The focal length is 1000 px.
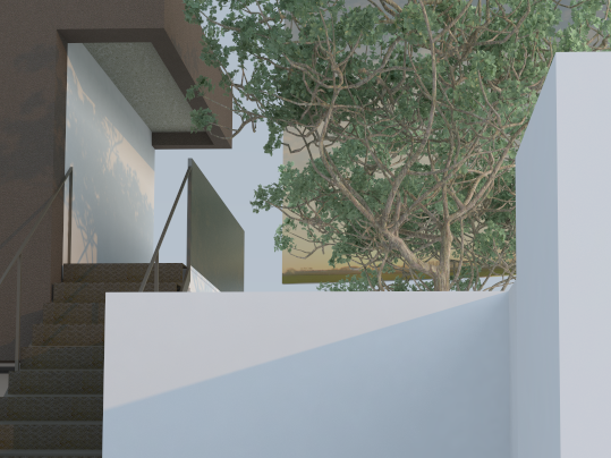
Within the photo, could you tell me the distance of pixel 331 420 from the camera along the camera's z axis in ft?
21.5

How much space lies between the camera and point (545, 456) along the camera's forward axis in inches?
109

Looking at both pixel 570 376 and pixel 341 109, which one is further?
pixel 341 109

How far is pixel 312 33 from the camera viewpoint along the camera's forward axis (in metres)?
7.94

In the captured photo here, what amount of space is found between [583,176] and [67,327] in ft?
21.6

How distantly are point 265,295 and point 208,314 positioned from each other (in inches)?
16.2

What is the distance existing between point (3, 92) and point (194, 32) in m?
2.24

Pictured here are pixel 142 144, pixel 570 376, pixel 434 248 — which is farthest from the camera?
pixel 434 248

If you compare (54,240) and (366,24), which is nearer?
(366,24)

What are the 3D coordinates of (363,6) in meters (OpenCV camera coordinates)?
(1.27, -4.73, 22.46)

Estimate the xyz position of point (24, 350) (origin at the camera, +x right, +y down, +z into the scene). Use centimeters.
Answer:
(-230, 100, 832)

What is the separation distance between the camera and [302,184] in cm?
975

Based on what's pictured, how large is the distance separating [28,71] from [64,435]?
12.3 ft

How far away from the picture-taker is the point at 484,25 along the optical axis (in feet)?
27.4

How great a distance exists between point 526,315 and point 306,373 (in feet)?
11.5

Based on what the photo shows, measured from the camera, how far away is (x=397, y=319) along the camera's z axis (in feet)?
21.9

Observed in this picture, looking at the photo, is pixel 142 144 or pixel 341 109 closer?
pixel 341 109

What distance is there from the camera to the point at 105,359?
6.79 metres

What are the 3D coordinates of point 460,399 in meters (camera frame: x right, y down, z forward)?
(1.03, 1.12, 6.50)

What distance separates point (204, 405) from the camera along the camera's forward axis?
6.66m

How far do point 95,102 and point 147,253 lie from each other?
2468 millimetres

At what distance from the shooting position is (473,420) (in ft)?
21.2

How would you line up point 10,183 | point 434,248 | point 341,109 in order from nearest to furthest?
point 341,109 < point 10,183 < point 434,248
